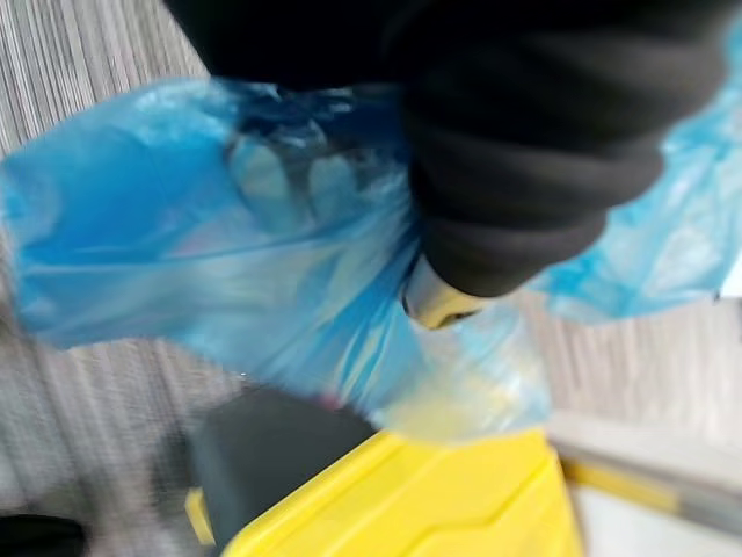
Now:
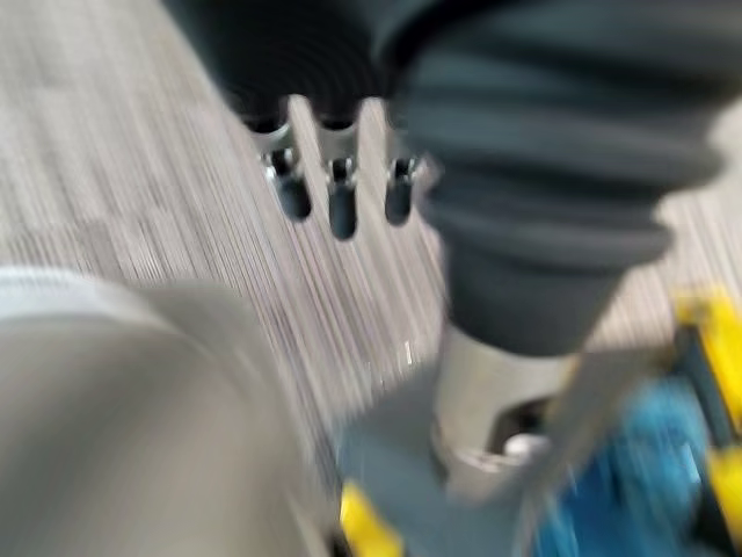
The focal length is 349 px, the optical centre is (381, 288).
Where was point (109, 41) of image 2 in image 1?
out of view
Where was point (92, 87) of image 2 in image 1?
out of view
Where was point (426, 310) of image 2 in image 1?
hidden
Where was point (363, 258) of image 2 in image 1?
hidden
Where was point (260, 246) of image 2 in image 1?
hidden
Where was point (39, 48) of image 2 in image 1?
out of view
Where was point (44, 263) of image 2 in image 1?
out of view
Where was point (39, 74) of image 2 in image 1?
out of view
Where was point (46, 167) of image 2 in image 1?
out of view
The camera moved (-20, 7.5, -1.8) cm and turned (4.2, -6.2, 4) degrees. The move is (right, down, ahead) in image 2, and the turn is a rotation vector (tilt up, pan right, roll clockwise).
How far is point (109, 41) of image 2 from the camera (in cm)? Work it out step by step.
In image 1: out of view, so can't triangulate
Depth ≈ 45.4 cm
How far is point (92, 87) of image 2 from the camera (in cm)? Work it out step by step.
In image 1: out of view, so can't triangulate
Depth ≈ 43.5 cm
